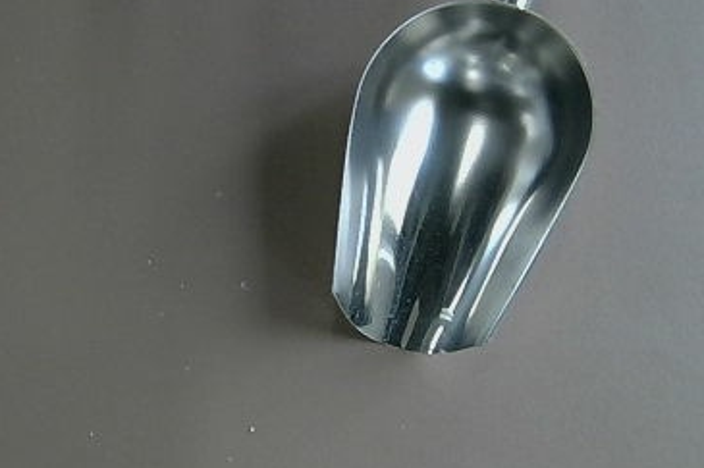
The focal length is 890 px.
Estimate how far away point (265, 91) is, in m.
0.408
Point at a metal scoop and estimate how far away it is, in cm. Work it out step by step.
Position in the image: (471, 122)
Edges: (375, 55), (588, 88)
Size in the image = √((588 - 375)² + (88 - 55)²) = 216 px
Physical size ≈ 8.6 cm
Depth = focal length · physical size / size in the image = 890 · 8.6 / 216 = 35.4 cm
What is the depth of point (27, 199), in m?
0.404
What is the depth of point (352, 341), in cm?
39.2
